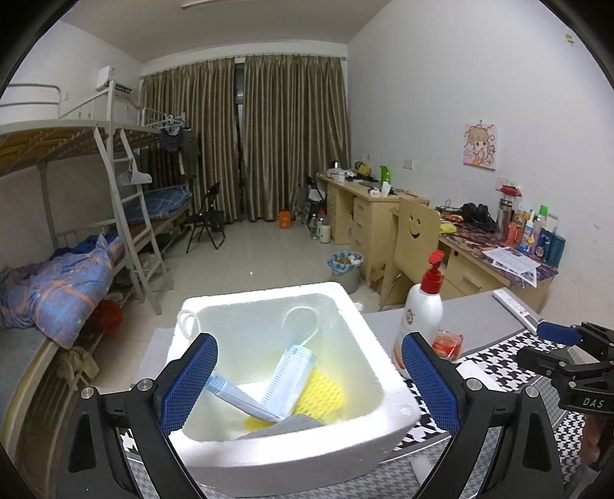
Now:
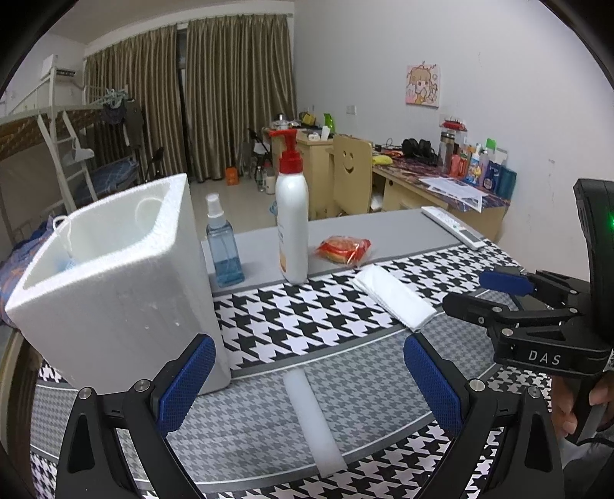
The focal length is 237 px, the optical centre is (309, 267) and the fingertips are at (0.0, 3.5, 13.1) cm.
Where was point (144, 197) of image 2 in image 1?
[294, 304]
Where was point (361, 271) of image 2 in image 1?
[460, 365]
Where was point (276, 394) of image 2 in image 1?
[404, 474]
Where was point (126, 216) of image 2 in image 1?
[270, 319]
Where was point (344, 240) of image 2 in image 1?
[444, 336]
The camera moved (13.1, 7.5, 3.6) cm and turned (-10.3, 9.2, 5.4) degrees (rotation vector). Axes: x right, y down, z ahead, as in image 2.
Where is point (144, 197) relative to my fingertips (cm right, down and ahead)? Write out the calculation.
In image 1: (294, 304)
Lens distortion: too large to triangulate
Depth by eye ≈ 20.8 cm
Right of the camera ≈ -18.4 cm
Down from the camera ≈ -7.8 cm
Offset = (right, down, depth) − fingertips = (-18.4, -7.8, 20.8) − (0.0, 3.5, 13.1) = (-18.4, -11.3, 7.7) cm
Would closing now pinch that exact spot? no
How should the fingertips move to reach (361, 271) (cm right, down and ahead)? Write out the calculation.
In image 1: (460, 365)
Lens distortion: too large to triangulate
Depth by eye ≈ 32.9 cm
Right of the camera ≈ 7.4 cm
Down from the camera ≈ 0.6 cm
Offset = (right, down, depth) − fingertips = (7.4, 0.6, 32.9) − (0.0, 3.5, 13.1) = (7.4, -2.9, 19.8) cm
Would closing now pinch that exact spot? no
